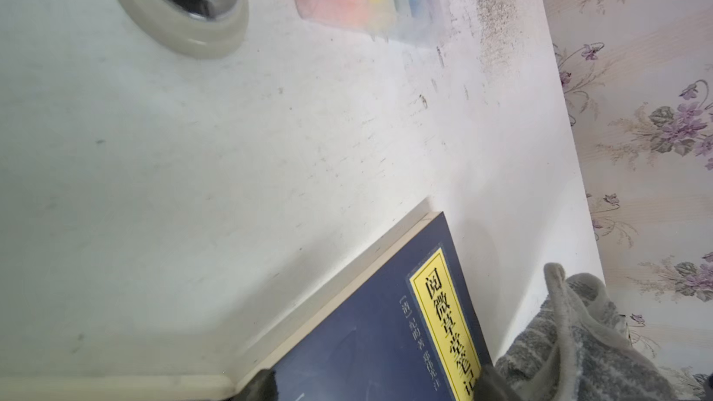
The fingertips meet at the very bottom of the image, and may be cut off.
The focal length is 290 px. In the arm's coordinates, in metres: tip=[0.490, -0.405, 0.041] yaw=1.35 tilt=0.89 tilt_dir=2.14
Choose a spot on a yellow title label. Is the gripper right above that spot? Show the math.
Yellow title label: at (431, 283)
Spot straight below the gripper: (335, 360)
Gap right in the picture ≈ 0.063 m
Gap up in the picture ≈ 0.024 m
Picture right, in the arm's axes = (cos(yaw), sin(yaw)) = (cos(1.35), sin(1.35)) = (0.219, 0.976)
Picture up, in the arm's axes = (-sin(yaw), cos(yaw)) = (-0.976, 0.219)
Move = gap right × picture right + gap up × picture up = 0.063 × (0.219, 0.976) + 0.024 × (-0.976, 0.219) = (-0.010, 0.067) m
Target = tip + move = (0.490, -0.405) + (-0.010, 0.067) = (0.480, -0.338) m
Distance to move = √((-0.010)² + 0.067²) = 0.068 m
Lined up (within 0.02 m)? 0.068 ≥ 0.02, so no
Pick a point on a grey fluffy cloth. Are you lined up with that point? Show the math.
Grey fluffy cloth: at (573, 367)
Spot straight below the gripper: (335, 360)
Gap right in the picture ≈ 0.119 m
Gap up in the picture ≈ -0.017 m
Picture right, in the arm's axes = (cos(yaw), sin(yaw)) = (cos(1.35), sin(1.35)) = (0.219, 0.976)
Picture up, in the arm's axes = (-sin(yaw), cos(yaw)) = (-0.976, 0.219)
Move = gap right × picture right + gap up × picture up = 0.119 × (0.219, 0.976) + (-0.017) × (-0.976, 0.219) = (0.043, 0.112) m
Target = tip + move = (0.490, -0.405) + (0.043, 0.112) = (0.533, -0.293) m
Distance to move = √(0.043² + 0.112²) = 0.120 m
Lined up (within 0.02 m)? 0.120 ≥ 0.02, so no
